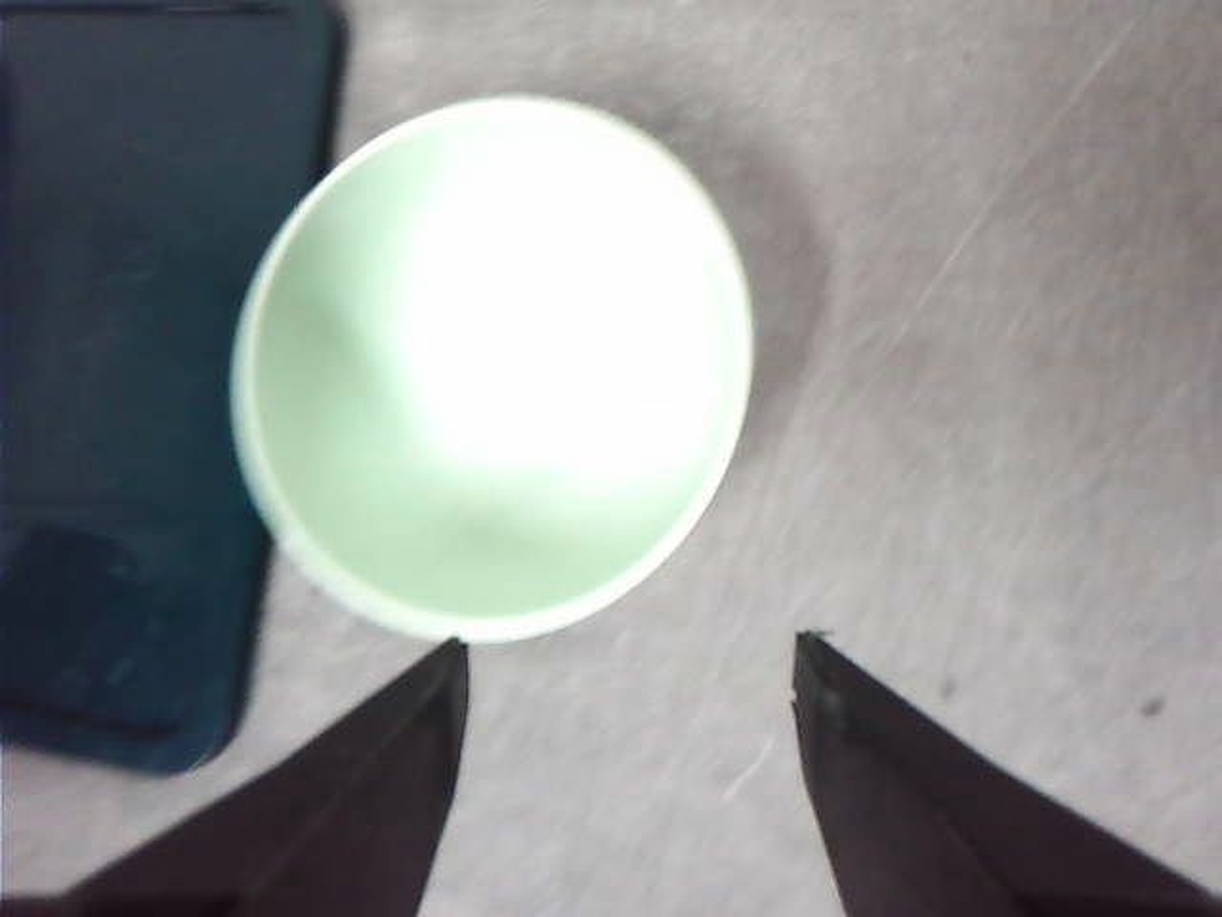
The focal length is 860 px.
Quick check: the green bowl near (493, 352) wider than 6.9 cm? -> Yes.
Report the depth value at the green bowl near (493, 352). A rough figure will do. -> 28 cm.
